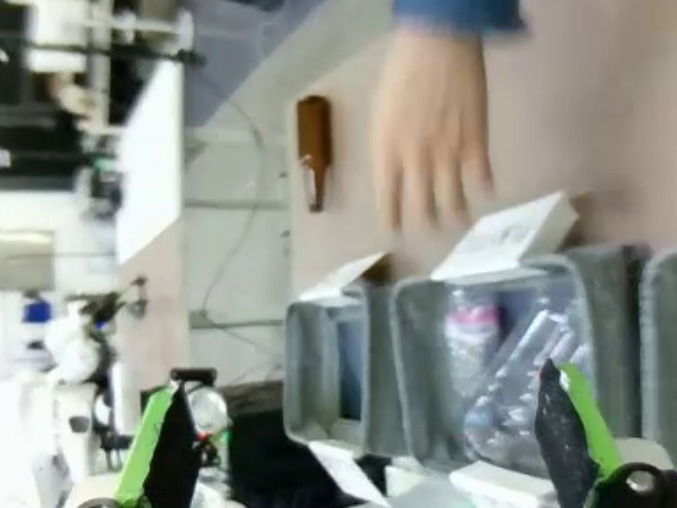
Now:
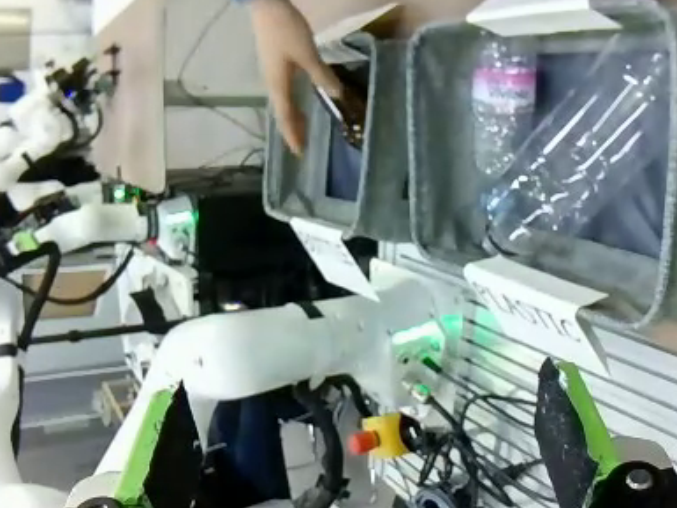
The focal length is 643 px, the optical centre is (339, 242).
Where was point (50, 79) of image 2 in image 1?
[82, 312]
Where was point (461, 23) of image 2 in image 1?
[428, 280]
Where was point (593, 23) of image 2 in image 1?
[527, 273]
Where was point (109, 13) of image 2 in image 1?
[134, 246]
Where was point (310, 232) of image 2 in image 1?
[326, 453]
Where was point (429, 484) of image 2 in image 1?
out of view
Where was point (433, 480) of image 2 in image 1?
out of view
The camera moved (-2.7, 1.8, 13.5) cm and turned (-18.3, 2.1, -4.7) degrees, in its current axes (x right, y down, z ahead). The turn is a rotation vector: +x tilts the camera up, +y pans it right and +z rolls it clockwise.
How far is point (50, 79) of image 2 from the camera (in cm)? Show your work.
Match in image 1: (82, 312)
Lens distortion: too large to triangulate
Depth by eye ~ 173.6 cm
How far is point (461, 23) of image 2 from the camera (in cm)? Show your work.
Match in image 1: (428, 280)
Lens distortion: too large to triangulate
Depth by eye ~ 51.2 cm
